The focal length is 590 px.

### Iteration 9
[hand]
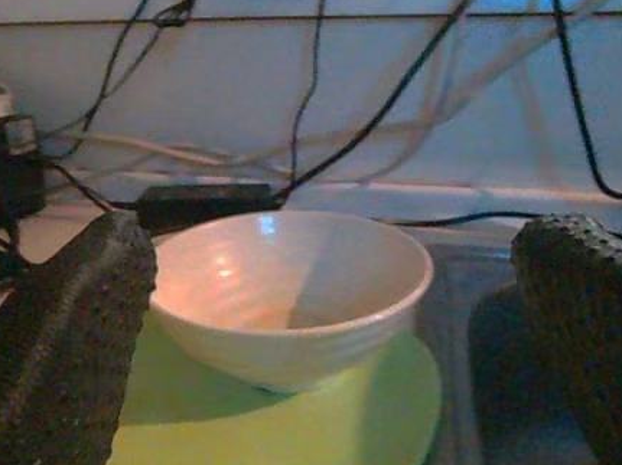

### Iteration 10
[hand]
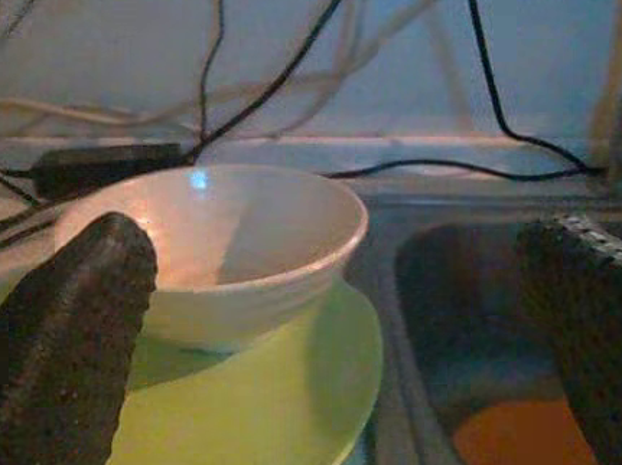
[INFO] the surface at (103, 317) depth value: 3 inches
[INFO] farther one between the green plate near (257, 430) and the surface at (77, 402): the green plate near (257, 430)
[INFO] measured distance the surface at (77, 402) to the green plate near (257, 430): 8 inches
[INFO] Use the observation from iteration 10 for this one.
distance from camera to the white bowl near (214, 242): 15 inches
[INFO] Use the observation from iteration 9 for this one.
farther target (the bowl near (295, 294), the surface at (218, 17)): the surface at (218, 17)
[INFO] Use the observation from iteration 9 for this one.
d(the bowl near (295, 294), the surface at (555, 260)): 12 inches
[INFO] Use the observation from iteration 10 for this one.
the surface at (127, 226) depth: 4 inches
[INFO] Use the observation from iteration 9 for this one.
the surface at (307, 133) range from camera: 22 inches
